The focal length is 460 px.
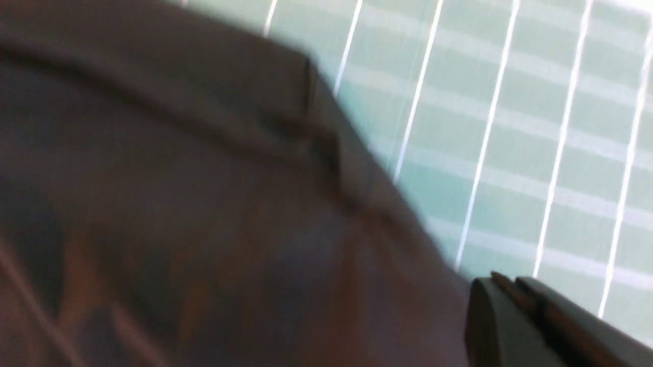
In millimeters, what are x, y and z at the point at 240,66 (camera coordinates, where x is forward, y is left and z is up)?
(253, 52, 69)

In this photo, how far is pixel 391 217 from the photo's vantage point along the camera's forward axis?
0.26 m

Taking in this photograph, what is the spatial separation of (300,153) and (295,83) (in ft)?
0.13

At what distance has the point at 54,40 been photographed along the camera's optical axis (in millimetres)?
241

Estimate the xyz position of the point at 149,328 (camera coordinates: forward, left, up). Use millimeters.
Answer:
(239, 96, -70)

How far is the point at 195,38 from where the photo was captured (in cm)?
25.1

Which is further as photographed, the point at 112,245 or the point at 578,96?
the point at 578,96

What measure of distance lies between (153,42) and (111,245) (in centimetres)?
10.9

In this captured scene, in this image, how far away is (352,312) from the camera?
10.03 inches

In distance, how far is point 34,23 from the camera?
240mm

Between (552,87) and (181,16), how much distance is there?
21.6cm

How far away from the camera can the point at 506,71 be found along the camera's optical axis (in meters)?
0.27

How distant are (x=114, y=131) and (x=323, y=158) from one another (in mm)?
110

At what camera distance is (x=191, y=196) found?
0.807ft

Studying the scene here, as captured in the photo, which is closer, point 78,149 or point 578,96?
point 78,149

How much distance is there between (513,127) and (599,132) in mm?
55

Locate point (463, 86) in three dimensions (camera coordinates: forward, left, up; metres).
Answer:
(0.270, -0.074, 0.061)

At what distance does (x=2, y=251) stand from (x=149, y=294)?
0.07 meters

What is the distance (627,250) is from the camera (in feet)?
0.91

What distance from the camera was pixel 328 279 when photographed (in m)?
0.25
